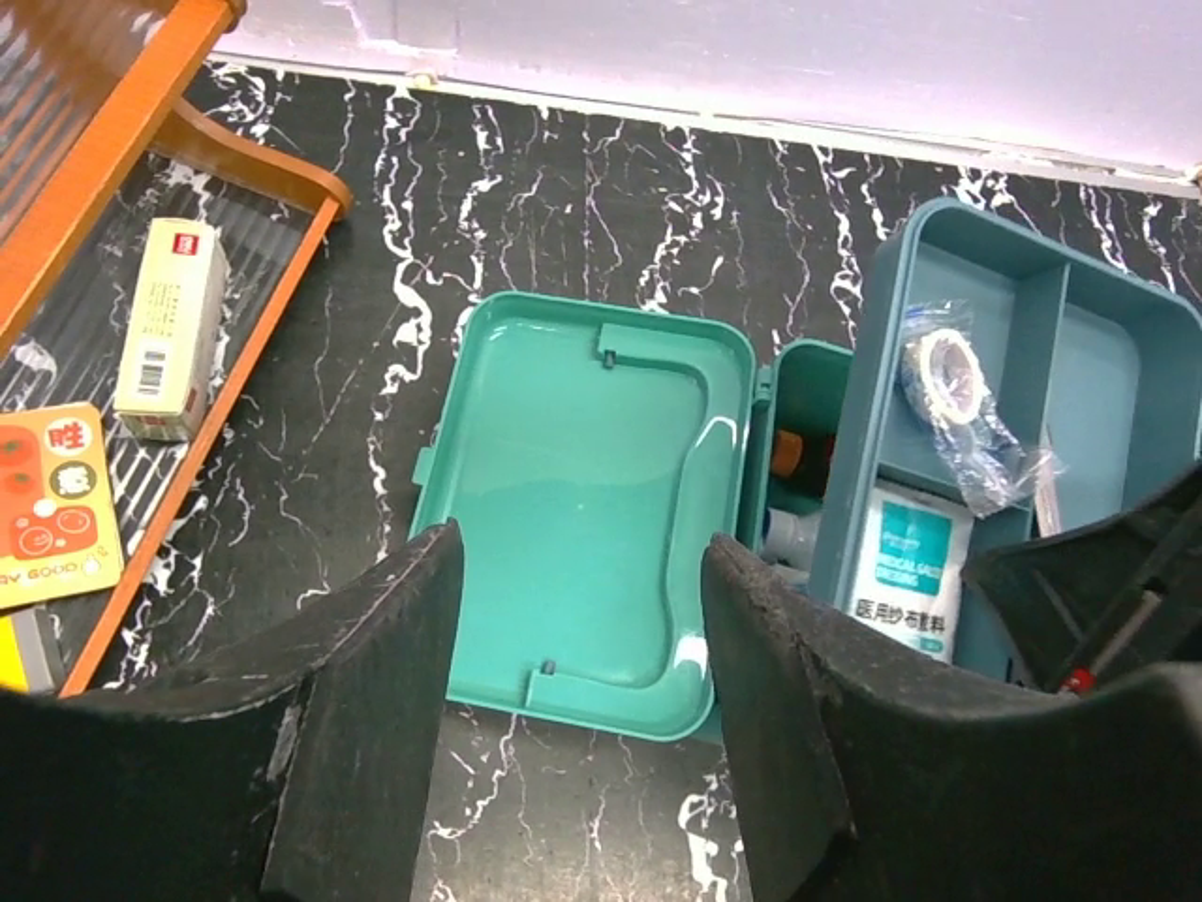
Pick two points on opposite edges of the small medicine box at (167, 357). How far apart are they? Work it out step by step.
Actual span ≈ 12.4 cm
Edges: (154, 441), (191, 220)
Span in pixels = √((191 − 154)² + (441 − 220)²) = 224 px
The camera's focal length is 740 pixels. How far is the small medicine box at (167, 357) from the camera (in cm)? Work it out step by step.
Distance from the camera = focal length × actual span / span in pixels = 740 × 12.4 / 224 = 41.0 cm
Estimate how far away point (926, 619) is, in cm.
28.6
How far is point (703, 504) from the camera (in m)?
0.376
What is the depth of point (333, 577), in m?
0.427
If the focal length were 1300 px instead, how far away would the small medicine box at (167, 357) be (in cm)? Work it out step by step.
Distance from the camera = focal length × actual span / span in pixels = 1300 × 12.4 / 224 = 72.0 cm
